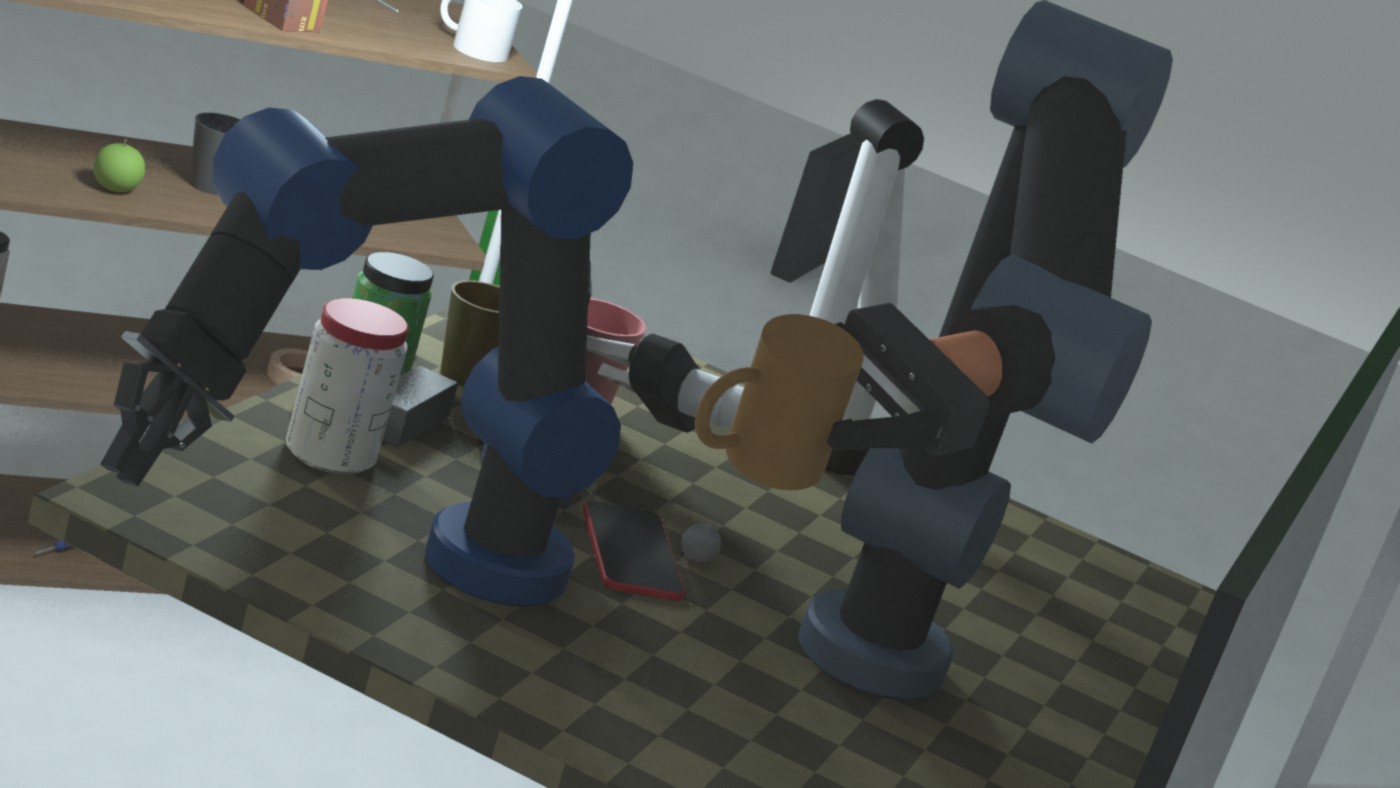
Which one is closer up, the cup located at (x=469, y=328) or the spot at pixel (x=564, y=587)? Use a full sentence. In the comparison between the cup located at (x=469, y=328) and the spot at pixel (x=564, y=587), the closer to the camera is the spot at pixel (x=564, y=587).
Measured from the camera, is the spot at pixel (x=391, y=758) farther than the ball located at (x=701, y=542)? Yes.
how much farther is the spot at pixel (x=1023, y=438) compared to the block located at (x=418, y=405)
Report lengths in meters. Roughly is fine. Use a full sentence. The depth gap between the block located at (x=418, y=405) and the farther spot at pixel (x=1023, y=438) is 2.9 m.
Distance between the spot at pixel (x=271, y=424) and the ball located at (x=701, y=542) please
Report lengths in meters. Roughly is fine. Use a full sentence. The straight-line distance between the spot at pixel (x=271, y=424) and the ball located at (x=701, y=542) is 0.4 m.
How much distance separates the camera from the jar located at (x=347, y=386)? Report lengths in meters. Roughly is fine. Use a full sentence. The jar located at (x=347, y=386) lies at roughly 2.2 m from the camera.
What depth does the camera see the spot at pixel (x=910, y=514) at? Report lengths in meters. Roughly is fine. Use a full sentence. The spot at pixel (x=910, y=514) is at a depth of 2.1 m.
